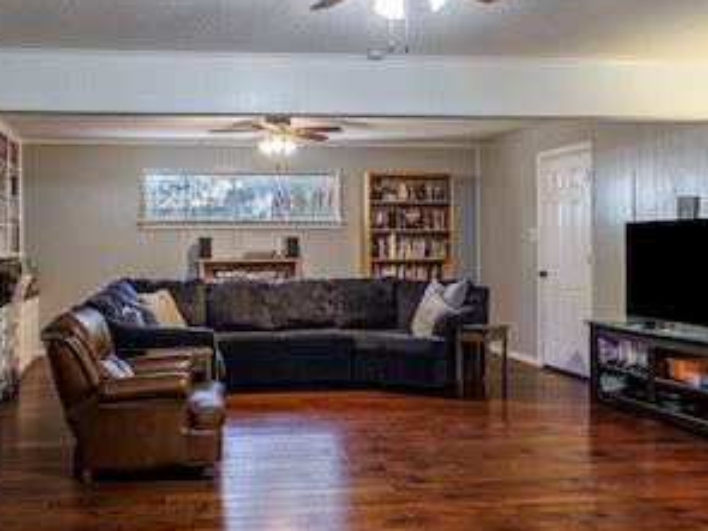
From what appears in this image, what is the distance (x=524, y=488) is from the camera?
428cm

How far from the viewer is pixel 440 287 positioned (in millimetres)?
7499

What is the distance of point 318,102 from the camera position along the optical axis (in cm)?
505

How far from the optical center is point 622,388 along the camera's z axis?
20.8ft

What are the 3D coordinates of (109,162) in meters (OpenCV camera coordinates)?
(-2.70, -1.14, 8.76)

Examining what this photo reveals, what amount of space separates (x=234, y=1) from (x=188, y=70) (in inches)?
42.3

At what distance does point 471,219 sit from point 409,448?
5151 mm

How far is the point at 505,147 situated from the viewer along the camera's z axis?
9158 mm

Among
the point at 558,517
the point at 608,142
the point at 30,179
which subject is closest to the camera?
the point at 558,517

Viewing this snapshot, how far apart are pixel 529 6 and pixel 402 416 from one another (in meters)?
2.93

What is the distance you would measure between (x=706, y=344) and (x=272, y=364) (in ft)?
10.4

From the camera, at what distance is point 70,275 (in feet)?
28.5

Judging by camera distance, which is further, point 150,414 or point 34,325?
point 34,325

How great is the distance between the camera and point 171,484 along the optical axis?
13.5ft

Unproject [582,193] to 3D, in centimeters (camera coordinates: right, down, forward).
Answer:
(194, -63, 764)

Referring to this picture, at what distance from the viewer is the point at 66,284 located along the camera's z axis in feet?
28.5

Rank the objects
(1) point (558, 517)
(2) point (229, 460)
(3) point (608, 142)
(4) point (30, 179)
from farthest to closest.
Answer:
(4) point (30, 179) > (3) point (608, 142) > (2) point (229, 460) > (1) point (558, 517)

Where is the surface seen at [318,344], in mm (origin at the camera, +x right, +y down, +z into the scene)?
(-326, 668, 7007)

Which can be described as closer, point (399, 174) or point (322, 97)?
point (322, 97)

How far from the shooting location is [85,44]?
14.6 ft

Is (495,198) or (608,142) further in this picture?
(495,198)

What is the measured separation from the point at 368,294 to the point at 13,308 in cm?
325

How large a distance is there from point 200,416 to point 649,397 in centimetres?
327
